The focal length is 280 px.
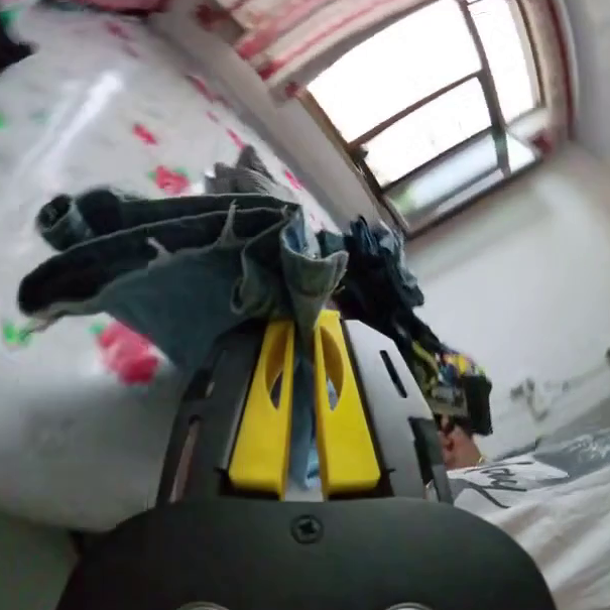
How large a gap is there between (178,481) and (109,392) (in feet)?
0.55

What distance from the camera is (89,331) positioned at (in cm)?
18.8

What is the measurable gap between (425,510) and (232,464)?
47 millimetres

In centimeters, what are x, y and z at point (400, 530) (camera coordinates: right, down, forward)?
(1.9, 4.5, 4.3)

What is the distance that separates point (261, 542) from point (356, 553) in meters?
0.02

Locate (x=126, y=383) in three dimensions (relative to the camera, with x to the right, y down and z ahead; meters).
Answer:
(-0.142, 0.061, 0.193)

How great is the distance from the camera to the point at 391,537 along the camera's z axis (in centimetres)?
4.2

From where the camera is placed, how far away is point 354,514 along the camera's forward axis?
0.05 metres

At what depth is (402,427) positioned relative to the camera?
7.1cm

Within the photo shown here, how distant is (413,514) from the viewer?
4.6cm

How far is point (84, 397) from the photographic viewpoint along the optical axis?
0.527 feet

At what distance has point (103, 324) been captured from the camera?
0.20m

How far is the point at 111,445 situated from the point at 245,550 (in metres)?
0.18

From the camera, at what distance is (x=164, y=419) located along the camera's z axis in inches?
8.10

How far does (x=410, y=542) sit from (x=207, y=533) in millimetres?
40

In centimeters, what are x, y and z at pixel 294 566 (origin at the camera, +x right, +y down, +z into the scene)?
(-0.2, 4.8, 3.8)

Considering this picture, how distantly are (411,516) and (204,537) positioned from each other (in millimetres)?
42

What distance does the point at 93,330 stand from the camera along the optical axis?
0.19 metres
